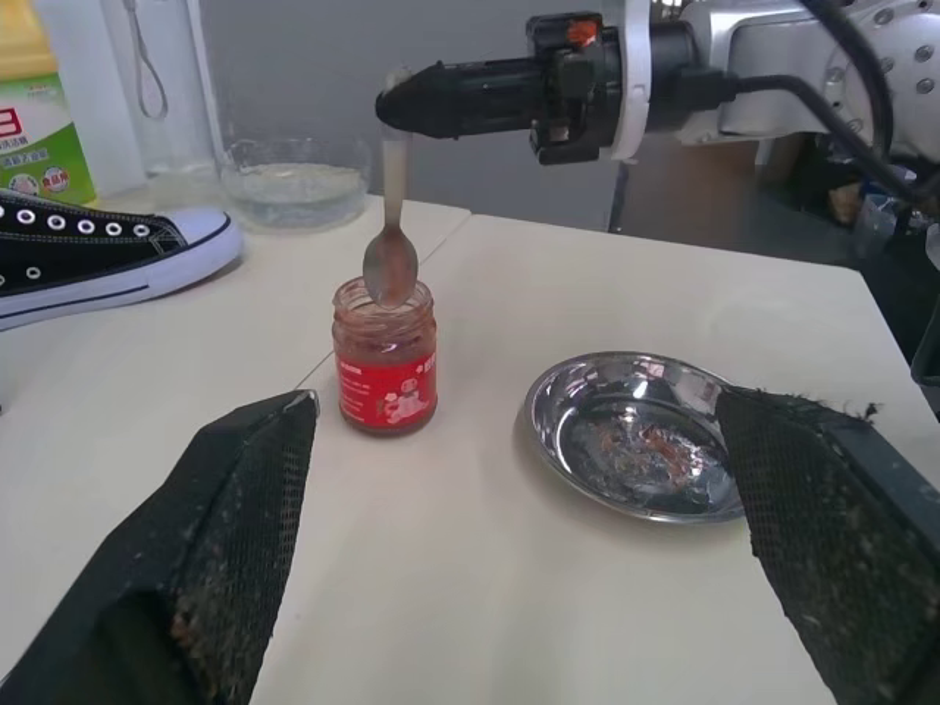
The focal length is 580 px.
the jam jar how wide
0.053 metres

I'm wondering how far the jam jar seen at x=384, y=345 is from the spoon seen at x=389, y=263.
0.041 metres

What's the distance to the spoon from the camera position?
0.284 metres

